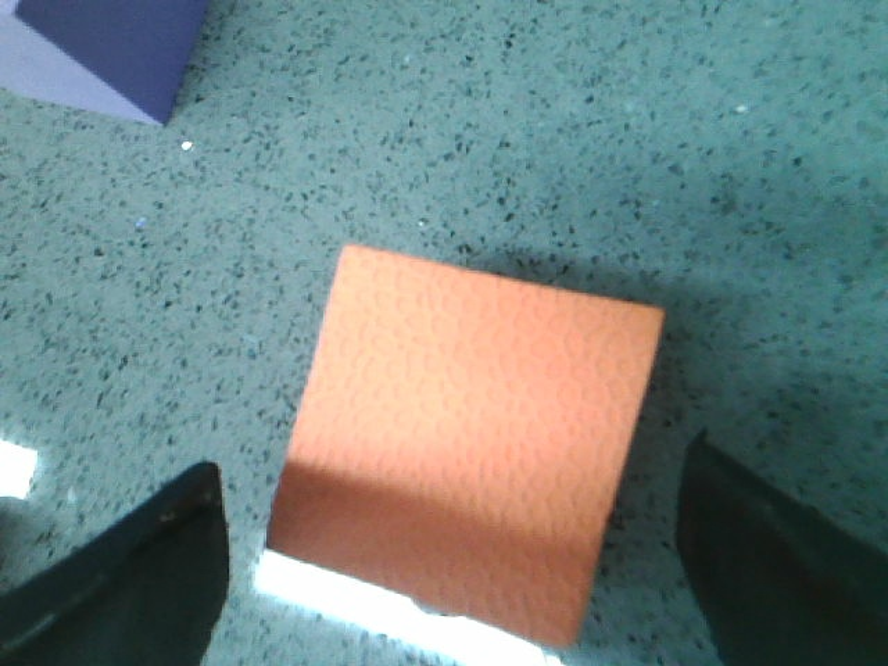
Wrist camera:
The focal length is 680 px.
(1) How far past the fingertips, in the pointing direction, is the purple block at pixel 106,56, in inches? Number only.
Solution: 3.8
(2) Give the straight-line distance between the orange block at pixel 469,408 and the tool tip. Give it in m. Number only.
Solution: 0.016
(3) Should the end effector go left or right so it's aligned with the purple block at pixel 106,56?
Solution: left
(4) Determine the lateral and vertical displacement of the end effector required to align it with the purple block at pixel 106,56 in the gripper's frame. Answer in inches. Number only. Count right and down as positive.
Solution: (-3.6, -2.8)
